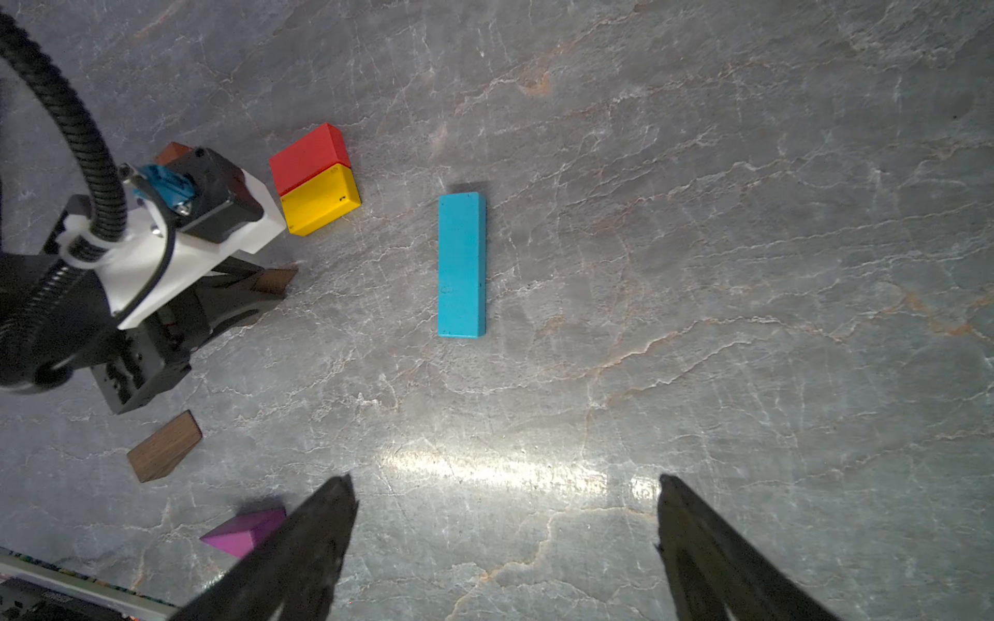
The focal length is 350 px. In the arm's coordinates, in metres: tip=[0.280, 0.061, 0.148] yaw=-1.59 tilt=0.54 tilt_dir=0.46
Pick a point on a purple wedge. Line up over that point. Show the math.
Purple wedge: at (245, 533)
Going straight down, the gripper lands at: (554, 389)
Error right in the picture ≈ -0.231 m
Error up in the picture ≈ -0.113 m
Picture right, in the arm's axes = (cos(yaw), sin(yaw)) = (cos(-1.59), sin(-1.59)) = (-0.019, -1.000)
Picture up, in the arm's axes = (-sin(yaw), cos(yaw)) = (1.000, -0.019)
Move = error right · picture right + error up · picture up = -0.231 · (-0.019, -1.000) + (-0.113) · (1.000, -0.019) = (-0.109, 0.233) m
Goal = tip + move = (0.280, 0.061) + (-0.109, 0.233) = (0.171, 0.294) m
Length of the move = √((-0.109)² + 0.233²) = 0.257 m
Lined up before moving (within 0.02 m)? 0.257 ≥ 0.02, so no
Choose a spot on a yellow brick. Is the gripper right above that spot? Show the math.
Yellow brick: at (322, 203)
Going straight down, the gripper lands at: (554, 389)
Error right in the picture ≈ -0.168 m
Error up in the picture ≈ 0.121 m
Picture right, in the arm's axes = (cos(yaw), sin(yaw)) = (cos(-1.59), sin(-1.59)) = (-0.019, -1.000)
Picture up, in the arm's axes = (-sin(yaw), cos(yaw)) = (1.000, -0.019)
Move = error right · picture right + error up · picture up = -0.168 · (-0.019, -1.000) + 0.121 · (1.000, -0.019) = (0.124, 0.166) m
Goal = tip + move = (0.280, 0.061) + (0.124, 0.166) = (0.404, 0.227) m
Length of the move = √(0.124² + 0.166²) = 0.207 m
Lined up (within 0.02 m)? 0.207 ≥ 0.02, so no
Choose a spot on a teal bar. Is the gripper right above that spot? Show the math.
Teal bar: at (462, 263)
Going straight down, the gripper lands at: (554, 389)
Error right in the picture ≈ -0.058 m
Error up in the picture ≈ 0.077 m
Picture right, in the arm's axes = (cos(yaw), sin(yaw)) = (cos(-1.59), sin(-1.59)) = (-0.019, -1.000)
Picture up, in the arm's axes = (-sin(yaw), cos(yaw)) = (1.000, -0.019)
Move = error right · picture right + error up · picture up = -0.058 · (-0.019, -1.000) + 0.077 · (1.000, -0.019) = (0.078, 0.057) m
Goal = tip + move = (0.280, 0.061) + (0.078, 0.057) = (0.358, 0.118) m
Length of the move = √(0.078² + 0.057²) = 0.097 m
Lined up (within 0.02 m)? 0.097 ≥ 0.02, so no
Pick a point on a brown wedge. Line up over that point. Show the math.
Brown wedge: at (164, 447)
Going straight down, the gripper lands at: (554, 389)
Error right in the picture ≈ -0.340 m
Error up in the picture ≈ -0.069 m
Picture right, in the arm's axes = (cos(yaw), sin(yaw)) = (cos(-1.59), sin(-1.59)) = (-0.019, -1.000)
Picture up, in the arm's axes = (-sin(yaw), cos(yaw)) = (1.000, -0.019)
Move = error right · picture right + error up · picture up = -0.340 · (-0.019, -1.000) + (-0.069) · (1.000, -0.019) = (-0.063, 0.341) m
Goal = tip + move = (0.280, 0.061) + (-0.063, 0.341) = (0.217, 0.402) m
Length of the move = √((-0.063)² + 0.341²) = 0.347 m
Lined up before moving (within 0.02 m)? 0.347 ≥ 0.02, so no
